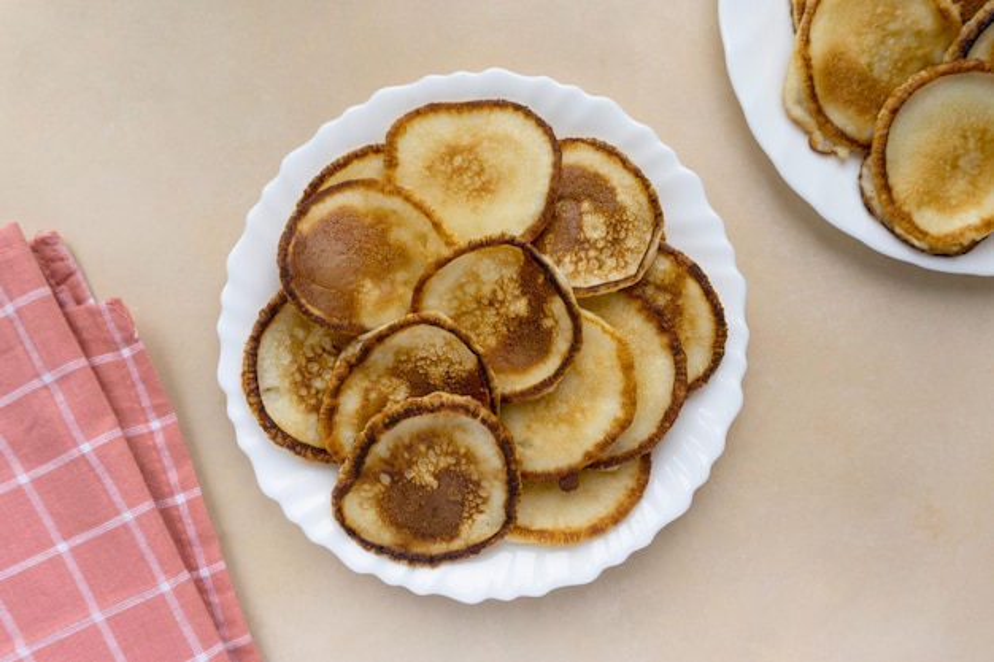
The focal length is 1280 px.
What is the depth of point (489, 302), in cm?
59.5
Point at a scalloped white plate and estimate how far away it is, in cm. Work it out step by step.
Pixel: (670, 456)
Endpoints: (299, 151), (666, 523)
Size in pixels = sqrt((666 - 299)^2 + (523 - 151)^2) = 523 px
Actual size ≈ 25.4 cm
Distance = focal length * actual size / size in pixels = 1280 * 25.4 / 523 = 62.2 cm
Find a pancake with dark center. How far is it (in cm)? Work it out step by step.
Pixel: (429, 481)
Endpoints: (335, 518), (513, 448)
Size in pixels = sqrt((513 - 335)^2 + (518 - 448)^2) = 191 px
Actual size ≈ 9.1 cm
Distance = focal length * actual size / size in pixels = 1280 * 9.1 / 191 = 61.0 cm
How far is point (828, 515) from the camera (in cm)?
66.7
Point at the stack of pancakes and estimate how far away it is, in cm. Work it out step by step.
Pixel: (481, 334)
Endpoints: (334, 515), (639, 172)
Size in pixels = sqrt((639 - 334)^2 + (515 - 172)^2) = 459 px
Actual size ≈ 21.7 cm
Distance = focal length * actual size / size in pixels = 1280 * 21.7 / 459 = 60.5 cm
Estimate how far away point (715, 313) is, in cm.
61.7
